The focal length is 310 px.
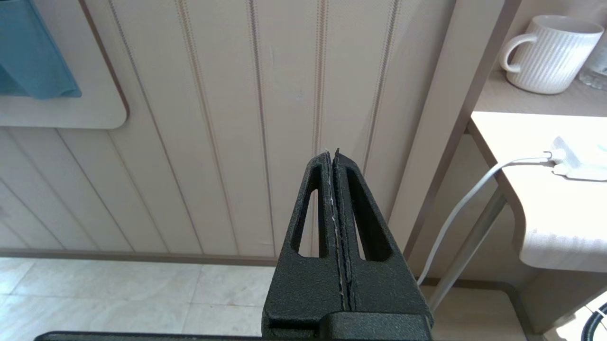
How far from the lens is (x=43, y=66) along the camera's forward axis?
0.524 metres

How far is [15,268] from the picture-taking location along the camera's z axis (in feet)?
3.087

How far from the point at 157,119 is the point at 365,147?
0.446 metres

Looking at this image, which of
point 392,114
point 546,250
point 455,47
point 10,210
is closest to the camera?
point 546,250

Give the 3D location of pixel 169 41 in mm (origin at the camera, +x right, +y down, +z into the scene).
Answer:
(-234, -237, 530)

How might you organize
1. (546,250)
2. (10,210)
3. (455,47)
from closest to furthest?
1. (546,250)
2. (455,47)
3. (10,210)

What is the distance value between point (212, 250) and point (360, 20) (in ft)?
2.445

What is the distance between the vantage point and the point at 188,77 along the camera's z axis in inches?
22.55

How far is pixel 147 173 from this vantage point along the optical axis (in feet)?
2.389

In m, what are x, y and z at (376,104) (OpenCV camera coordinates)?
(0.146, -0.143, 0.606)

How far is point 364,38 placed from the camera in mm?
525

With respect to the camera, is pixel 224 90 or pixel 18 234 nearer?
pixel 224 90

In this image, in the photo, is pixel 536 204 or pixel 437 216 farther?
pixel 437 216

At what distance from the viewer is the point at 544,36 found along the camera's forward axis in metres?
0.425

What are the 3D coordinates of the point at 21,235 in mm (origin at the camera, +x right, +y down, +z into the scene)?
(-833, 174, 894)

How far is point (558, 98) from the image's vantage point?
18.29 inches

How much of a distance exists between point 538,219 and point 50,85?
0.763 m

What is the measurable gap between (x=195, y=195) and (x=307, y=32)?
18.93 inches

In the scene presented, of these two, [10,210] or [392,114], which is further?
[10,210]

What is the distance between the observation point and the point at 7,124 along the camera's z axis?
0.633 meters

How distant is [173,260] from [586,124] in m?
1.012

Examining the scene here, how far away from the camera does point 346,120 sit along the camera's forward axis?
2.073ft

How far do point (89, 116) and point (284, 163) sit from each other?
41.1 cm
